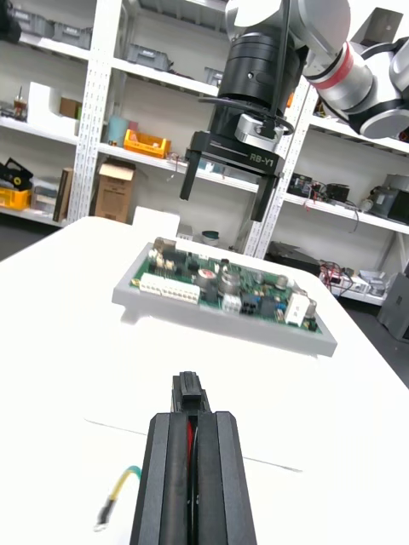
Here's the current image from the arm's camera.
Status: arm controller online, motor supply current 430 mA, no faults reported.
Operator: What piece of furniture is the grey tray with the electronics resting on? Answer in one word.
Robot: Table
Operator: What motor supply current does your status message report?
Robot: The reported motor supply current is 430 mA.
Operator: Give me the range from the camera to the board @ (229, 289). Report lengths in cm. A rough figure will do. Say it as you would aloud.
Robot: thirty-two centimetres
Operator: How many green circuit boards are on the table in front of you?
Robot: There is one green circuit board on the table.
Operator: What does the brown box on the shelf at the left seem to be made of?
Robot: It seems to be made of cardboard.
